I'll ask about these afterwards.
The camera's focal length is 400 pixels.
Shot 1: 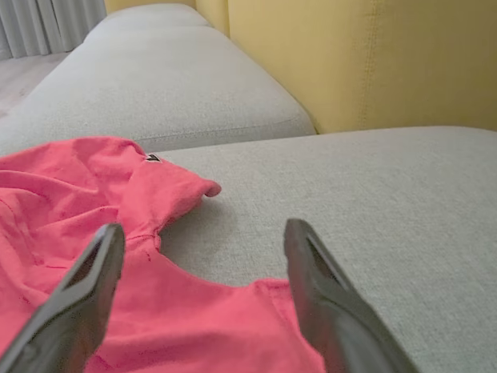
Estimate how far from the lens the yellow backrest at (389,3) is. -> About 0.531 m.
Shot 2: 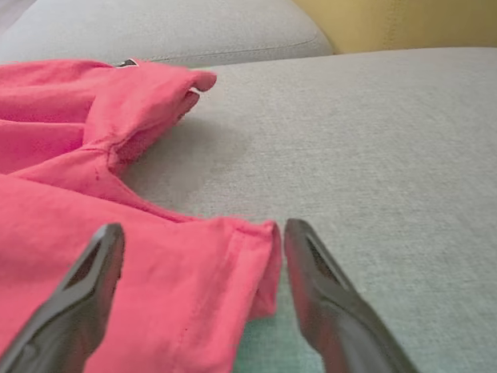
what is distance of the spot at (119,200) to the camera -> About 0.181 m.
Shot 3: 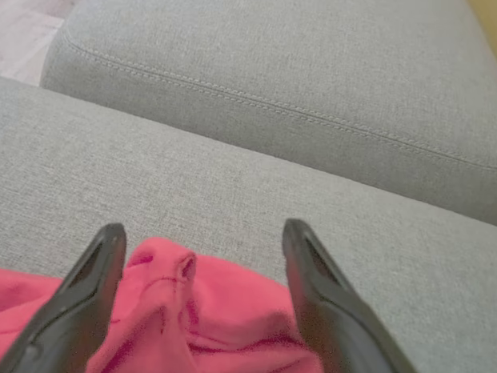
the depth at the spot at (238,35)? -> About 0.439 m.
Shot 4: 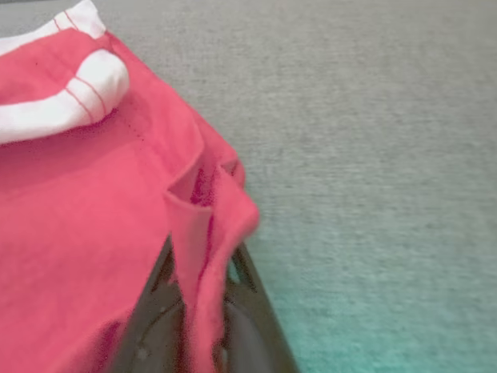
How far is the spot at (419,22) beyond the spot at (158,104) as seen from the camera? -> About 0.048 m.
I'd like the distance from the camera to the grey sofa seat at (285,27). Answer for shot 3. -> About 0.463 m.
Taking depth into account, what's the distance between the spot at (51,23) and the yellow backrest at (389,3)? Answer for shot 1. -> About 3.483 m.
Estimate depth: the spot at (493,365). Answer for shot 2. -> About 0.148 m.
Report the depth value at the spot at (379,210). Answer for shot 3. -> About 0.276 m.
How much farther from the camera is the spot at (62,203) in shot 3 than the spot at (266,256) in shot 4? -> 0.106 m.
